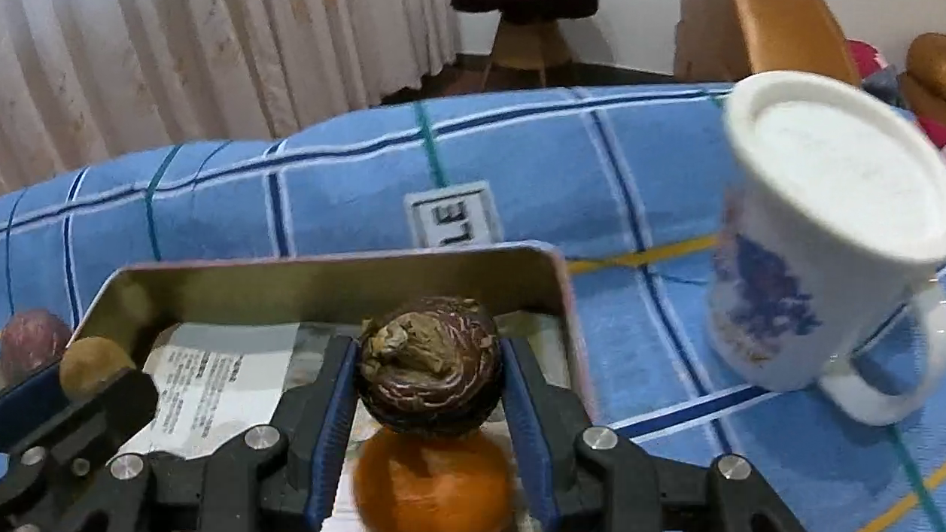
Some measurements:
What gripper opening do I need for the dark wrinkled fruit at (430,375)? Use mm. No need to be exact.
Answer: Around 35 mm.
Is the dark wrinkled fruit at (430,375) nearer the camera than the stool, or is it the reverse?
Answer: The dark wrinkled fruit.
